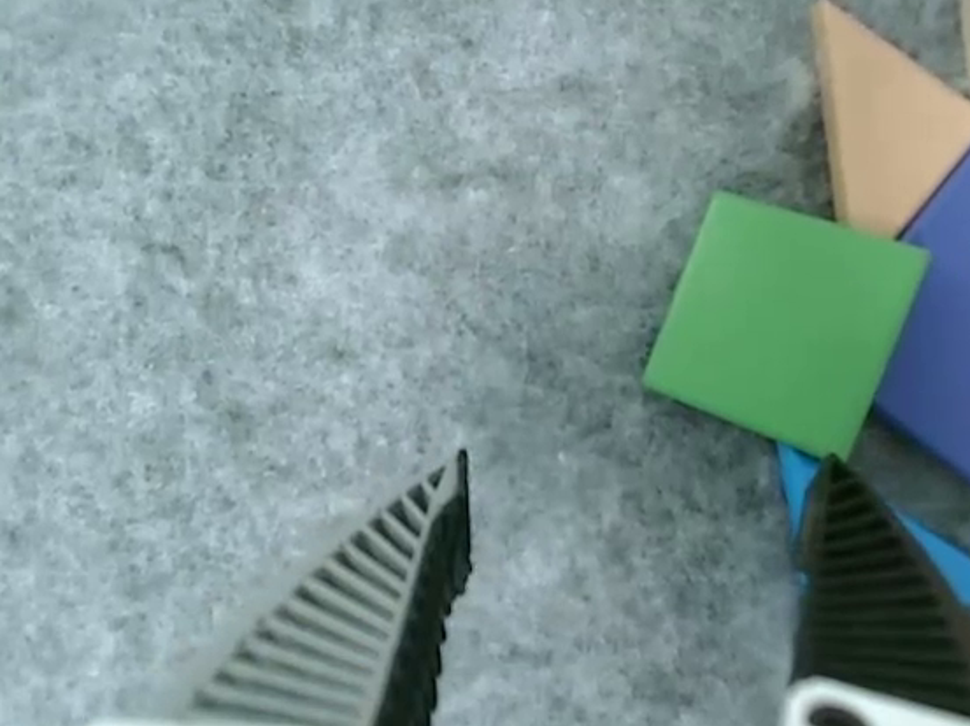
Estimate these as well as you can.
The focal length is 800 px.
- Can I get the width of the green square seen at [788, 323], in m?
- It measures about 0.034 m.
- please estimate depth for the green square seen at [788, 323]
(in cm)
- 12.6 cm.
